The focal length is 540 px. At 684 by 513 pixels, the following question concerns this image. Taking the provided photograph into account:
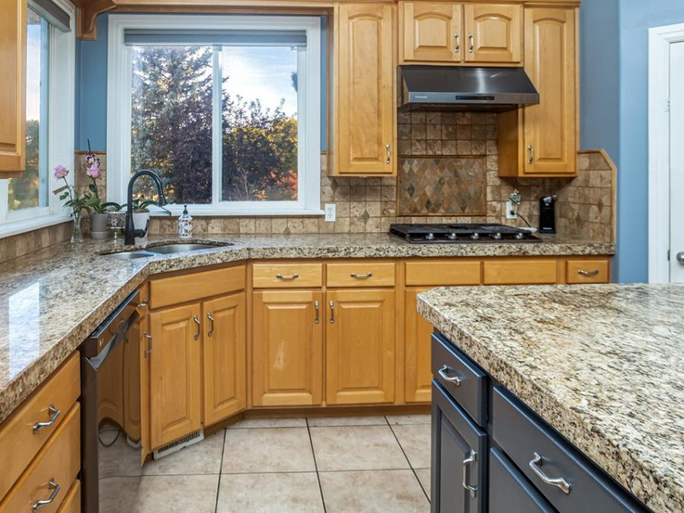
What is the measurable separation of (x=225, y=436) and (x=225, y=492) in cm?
52

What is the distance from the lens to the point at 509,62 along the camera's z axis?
3283 mm

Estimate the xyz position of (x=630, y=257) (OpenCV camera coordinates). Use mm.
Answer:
(1553, 0, 3097)

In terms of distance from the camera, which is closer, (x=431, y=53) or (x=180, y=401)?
(x=180, y=401)

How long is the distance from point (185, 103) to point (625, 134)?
256 cm

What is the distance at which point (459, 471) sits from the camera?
4.48ft

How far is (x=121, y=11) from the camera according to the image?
3.15 meters

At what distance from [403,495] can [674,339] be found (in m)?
1.40

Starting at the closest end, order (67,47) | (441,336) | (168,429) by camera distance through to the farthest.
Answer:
1. (441,336)
2. (168,429)
3. (67,47)

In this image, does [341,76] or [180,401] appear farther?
[341,76]

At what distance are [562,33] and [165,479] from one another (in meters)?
3.29

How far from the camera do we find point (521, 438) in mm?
1046

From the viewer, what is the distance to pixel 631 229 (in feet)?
10.1

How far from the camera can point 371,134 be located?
3195 millimetres

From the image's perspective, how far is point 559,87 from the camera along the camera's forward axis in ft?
11.2

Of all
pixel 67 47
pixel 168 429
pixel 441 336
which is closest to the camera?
pixel 441 336

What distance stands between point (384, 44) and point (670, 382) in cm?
267

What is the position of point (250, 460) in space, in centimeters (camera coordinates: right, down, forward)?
(-42, 93, 250)

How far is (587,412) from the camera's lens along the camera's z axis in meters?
0.82

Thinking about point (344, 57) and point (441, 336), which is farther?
point (344, 57)

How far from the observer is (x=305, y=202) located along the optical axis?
138 inches

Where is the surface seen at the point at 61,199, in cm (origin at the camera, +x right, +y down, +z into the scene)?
(-163, -33, 302)

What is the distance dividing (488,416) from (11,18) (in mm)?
1597
